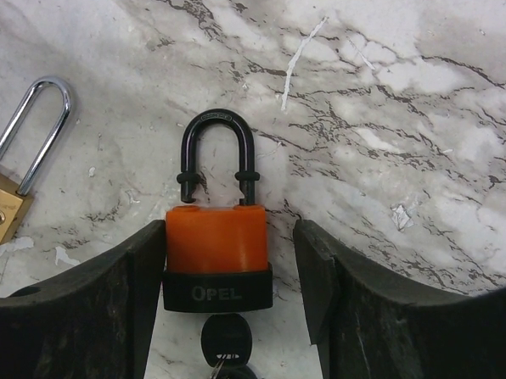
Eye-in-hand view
**Question:** Tell me how far the end effector's fingertips are from the black shackle at pixel (188, 179). Report lengths in inches. Tell me briefly.
**Answer:** It measures 1.1 inches.

**Question:** In 3D, how far are the fingertips from the brass padlock at pixel (2, 201)? Report lengths in inches. Tell me briefly.
**Answer:** Estimated at 4.0 inches.

**Question:** how far the orange padlock at pixel (219, 272) from gripper fingers
Report lengths in inches. Tell me briefly.
**Answer:** The gap is 0.9 inches.

